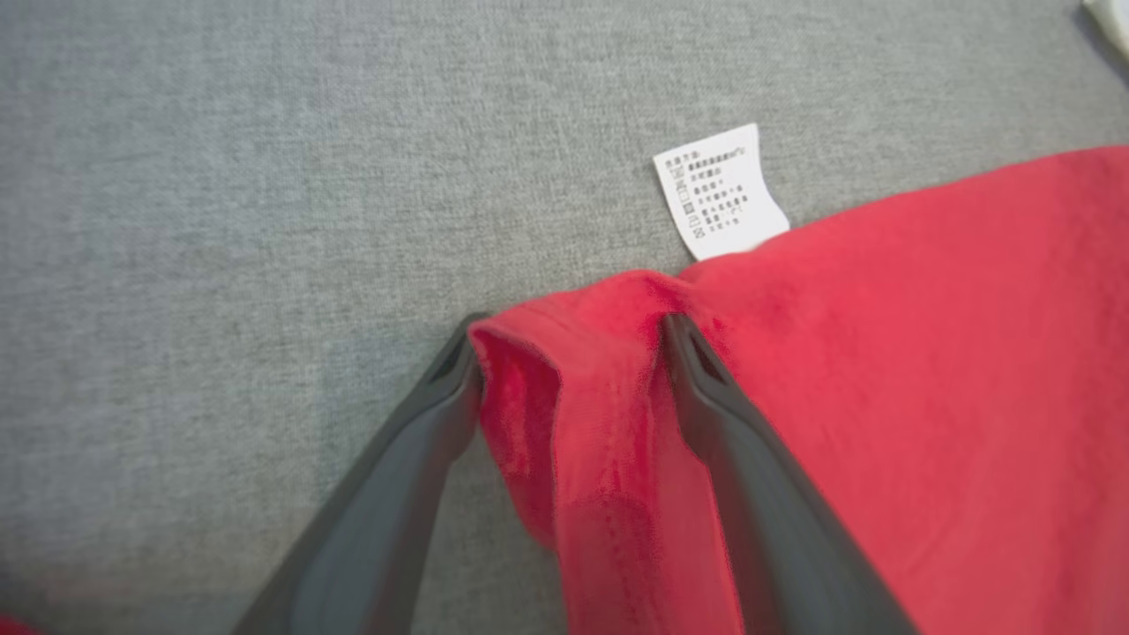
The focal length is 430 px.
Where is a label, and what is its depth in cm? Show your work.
Position in the image: (719, 189)
Edges: (702, 139), (741, 251)
Apparent span = √((741 − 702)² + (251 − 139)²) = 119 px
Real span ≈ 3.0 cm
Depth = focal length × real span ÷ apparent span = 430 × 3.0 ÷ 119 = 10.8 cm
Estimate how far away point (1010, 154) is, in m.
0.129
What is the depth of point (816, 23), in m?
0.124
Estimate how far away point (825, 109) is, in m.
0.119
